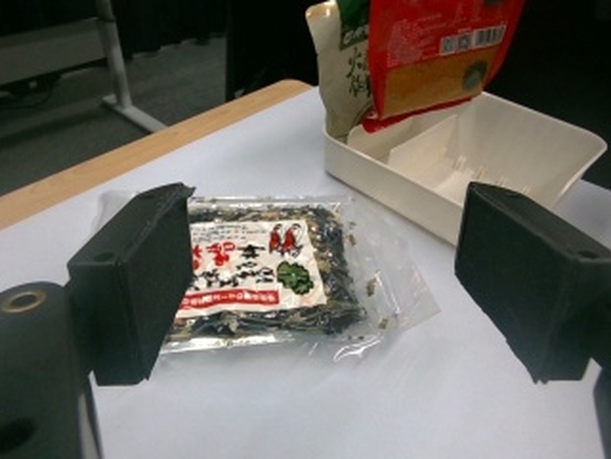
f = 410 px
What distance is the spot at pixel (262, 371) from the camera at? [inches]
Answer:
10.9 inches
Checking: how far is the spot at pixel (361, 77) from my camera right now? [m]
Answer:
0.429 meters
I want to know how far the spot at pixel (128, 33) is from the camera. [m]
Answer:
2.134 meters
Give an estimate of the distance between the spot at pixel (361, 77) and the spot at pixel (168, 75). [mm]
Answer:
1987 millimeters
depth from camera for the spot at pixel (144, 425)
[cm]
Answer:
24.4 centimeters
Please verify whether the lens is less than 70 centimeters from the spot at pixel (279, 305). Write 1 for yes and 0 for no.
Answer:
1
